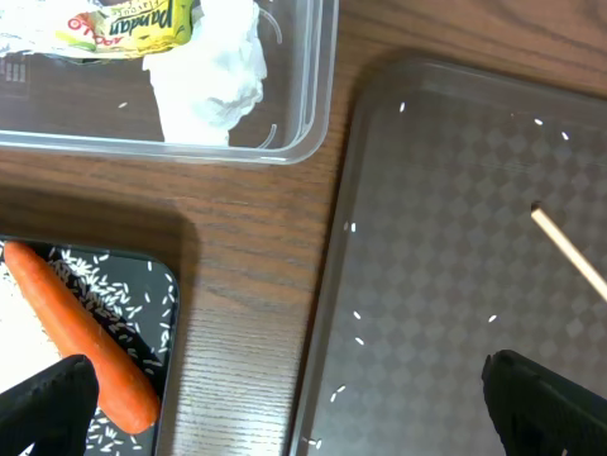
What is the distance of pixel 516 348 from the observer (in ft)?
0.980

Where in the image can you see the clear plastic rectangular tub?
(301, 76)

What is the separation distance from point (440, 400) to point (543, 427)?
0.785 ft

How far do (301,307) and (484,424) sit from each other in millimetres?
159

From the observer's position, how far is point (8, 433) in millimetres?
66

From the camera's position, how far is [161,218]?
26.9 centimetres

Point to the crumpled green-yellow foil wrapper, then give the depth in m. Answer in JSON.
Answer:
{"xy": [118, 23], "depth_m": 0.234}

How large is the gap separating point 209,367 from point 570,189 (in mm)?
286

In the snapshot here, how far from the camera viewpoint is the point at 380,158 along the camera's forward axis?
0.927ft

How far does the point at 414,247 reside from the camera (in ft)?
0.942

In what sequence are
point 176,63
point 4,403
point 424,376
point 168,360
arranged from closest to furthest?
point 4,403 → point 176,63 → point 168,360 → point 424,376

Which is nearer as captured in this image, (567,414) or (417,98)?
(567,414)

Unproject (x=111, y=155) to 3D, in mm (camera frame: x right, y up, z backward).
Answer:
(-125, 47, -262)

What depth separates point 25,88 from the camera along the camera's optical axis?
254 mm

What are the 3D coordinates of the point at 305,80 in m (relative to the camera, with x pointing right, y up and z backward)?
(0.001, 0.099, -0.276)

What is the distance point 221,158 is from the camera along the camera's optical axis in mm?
271

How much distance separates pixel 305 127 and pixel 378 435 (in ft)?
0.718

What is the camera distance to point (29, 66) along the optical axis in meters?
0.254

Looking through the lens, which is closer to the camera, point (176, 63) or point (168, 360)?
point (176, 63)
